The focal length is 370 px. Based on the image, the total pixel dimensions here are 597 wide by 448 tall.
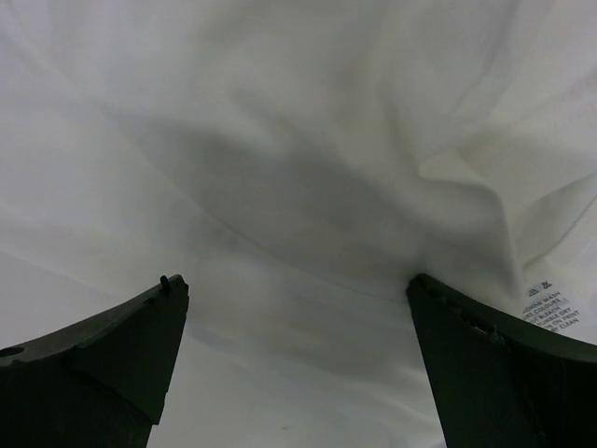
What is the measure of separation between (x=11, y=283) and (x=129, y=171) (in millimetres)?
128

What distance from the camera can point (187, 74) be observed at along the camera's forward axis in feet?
0.47

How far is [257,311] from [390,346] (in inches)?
2.55

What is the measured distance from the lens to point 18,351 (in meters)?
0.08

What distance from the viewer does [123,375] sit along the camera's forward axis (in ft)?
0.31

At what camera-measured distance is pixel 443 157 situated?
130 millimetres

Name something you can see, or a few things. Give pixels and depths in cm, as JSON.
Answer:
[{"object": "care label", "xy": [548, 313], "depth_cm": 14.0}]

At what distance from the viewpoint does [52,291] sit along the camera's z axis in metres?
0.21

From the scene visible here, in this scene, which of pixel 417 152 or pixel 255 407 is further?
pixel 255 407

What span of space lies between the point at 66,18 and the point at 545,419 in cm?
20.1

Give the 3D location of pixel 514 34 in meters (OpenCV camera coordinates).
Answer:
(0.065, -0.059, 0.111)

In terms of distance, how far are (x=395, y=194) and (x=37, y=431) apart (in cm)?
12.2

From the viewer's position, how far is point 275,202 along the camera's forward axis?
0.505 ft

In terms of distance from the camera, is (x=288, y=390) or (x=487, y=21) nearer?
(x=487, y=21)

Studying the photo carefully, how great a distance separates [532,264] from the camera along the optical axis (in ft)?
0.45

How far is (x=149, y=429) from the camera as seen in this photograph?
111mm

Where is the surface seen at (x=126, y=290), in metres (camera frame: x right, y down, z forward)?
(-0.096, 0.035, 0.199)

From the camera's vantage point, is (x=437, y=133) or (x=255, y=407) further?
(x=255, y=407)
